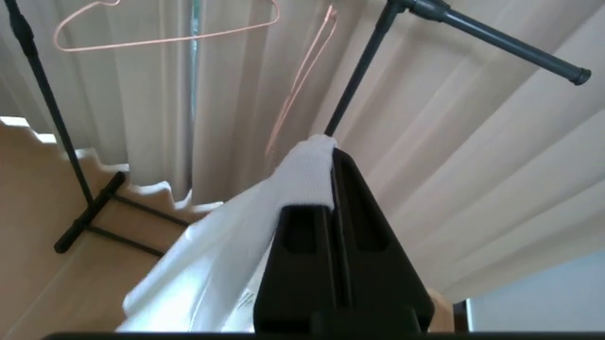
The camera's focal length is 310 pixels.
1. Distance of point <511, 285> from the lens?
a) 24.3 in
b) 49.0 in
b
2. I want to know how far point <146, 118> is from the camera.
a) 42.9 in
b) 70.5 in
a
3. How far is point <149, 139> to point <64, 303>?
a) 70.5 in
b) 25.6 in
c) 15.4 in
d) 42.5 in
b
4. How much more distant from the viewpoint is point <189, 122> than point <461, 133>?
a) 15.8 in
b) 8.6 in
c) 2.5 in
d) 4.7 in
b
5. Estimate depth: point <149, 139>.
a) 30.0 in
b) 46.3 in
b
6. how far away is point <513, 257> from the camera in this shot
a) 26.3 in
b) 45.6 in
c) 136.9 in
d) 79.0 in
b
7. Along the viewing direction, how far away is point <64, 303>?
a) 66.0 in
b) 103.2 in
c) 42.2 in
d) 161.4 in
c
